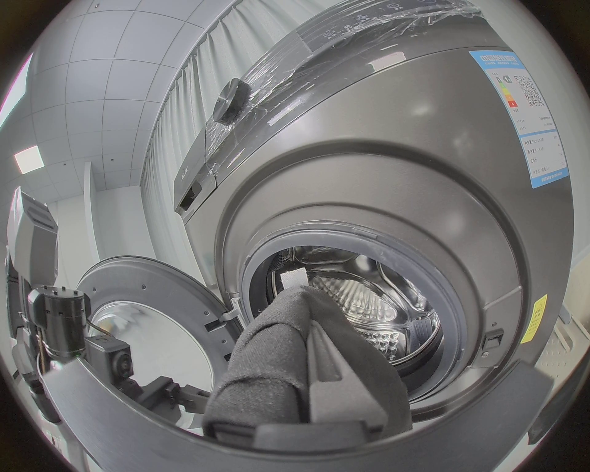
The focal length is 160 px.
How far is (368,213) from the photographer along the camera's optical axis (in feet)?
0.404

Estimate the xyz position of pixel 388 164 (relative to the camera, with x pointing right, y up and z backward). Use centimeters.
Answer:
(6.7, 5.2, -10.0)

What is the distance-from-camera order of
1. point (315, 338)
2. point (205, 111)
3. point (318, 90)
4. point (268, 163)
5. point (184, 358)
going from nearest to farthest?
point (315, 338), point (318, 90), point (268, 163), point (184, 358), point (205, 111)

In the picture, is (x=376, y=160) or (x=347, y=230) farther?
(x=347, y=230)

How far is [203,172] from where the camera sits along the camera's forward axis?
0.212 metres

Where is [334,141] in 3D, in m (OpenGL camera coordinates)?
(0.030, 0.074, -0.113)

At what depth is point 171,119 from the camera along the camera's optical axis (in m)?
1.394

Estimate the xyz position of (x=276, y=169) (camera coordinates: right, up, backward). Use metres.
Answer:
(-0.020, 0.067, -0.155)

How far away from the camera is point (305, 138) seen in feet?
0.407

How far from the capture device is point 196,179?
0.228 m

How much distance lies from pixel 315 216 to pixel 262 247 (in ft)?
0.268

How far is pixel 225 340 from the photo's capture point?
25.7 centimetres

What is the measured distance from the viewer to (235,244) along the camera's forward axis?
240 mm

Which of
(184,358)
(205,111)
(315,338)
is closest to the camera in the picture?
(315,338)

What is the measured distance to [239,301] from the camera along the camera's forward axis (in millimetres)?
286

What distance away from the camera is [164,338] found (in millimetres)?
211

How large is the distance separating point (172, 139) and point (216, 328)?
2.197 meters

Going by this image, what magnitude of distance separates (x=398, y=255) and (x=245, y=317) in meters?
0.285

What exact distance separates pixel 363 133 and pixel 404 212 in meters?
0.067

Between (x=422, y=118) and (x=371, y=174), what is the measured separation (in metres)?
0.056

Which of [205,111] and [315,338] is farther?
[205,111]

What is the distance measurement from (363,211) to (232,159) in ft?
0.530

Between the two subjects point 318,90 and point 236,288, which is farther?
point 236,288
